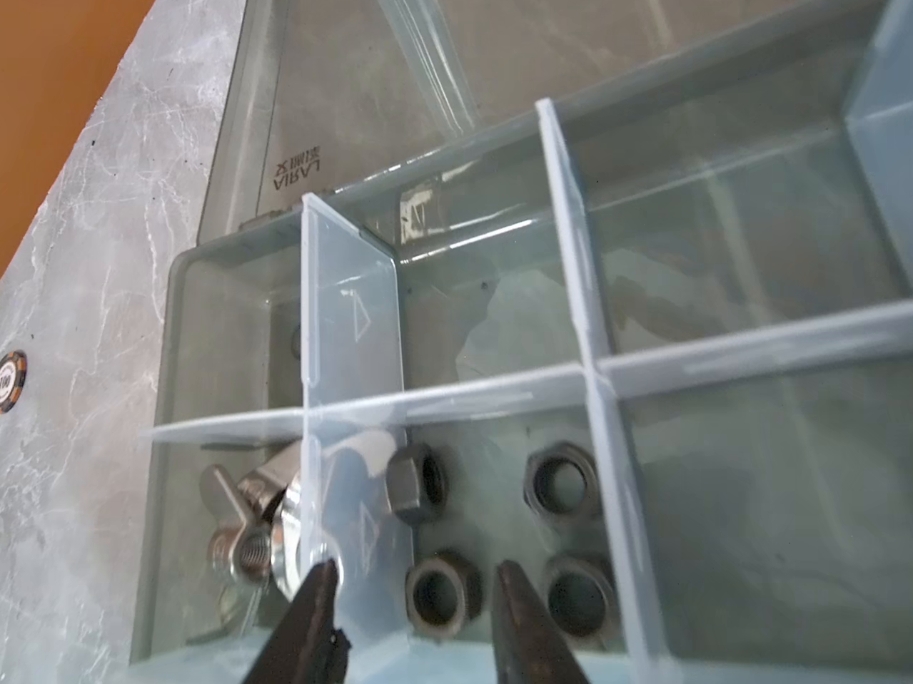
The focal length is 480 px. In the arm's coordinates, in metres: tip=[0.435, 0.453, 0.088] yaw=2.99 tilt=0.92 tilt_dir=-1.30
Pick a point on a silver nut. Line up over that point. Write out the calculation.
Silver nut: pixel (441, 580)
Going straight down, the gripper lands at: (508, 552)
Error right in the picture: about -0.021 m
Error up in the picture: about -0.008 m
Picture right, in the arm's axes = (cos(yaw), sin(yaw)) = (cos(2.99), sin(2.99)) = (-0.989, 0.151)
Picture up, in the arm's axes = (-sin(yaw), cos(yaw)) = (-0.151, -0.989)
Move = error right * picture right + error up * picture up = -0.021 * (-0.989, 0.151) + (-0.008) * (-0.151, -0.989) = (0.022, 0.005) m
New position = tip + move = (0.435, 0.453) + (0.022, 0.005) = (0.457, 0.458) m
Length of the move = sqrt(0.022^2 + 0.005^2) = 0.023 m
Lined up already (within 0.02 m)? 0.023 >= 0.02, so no
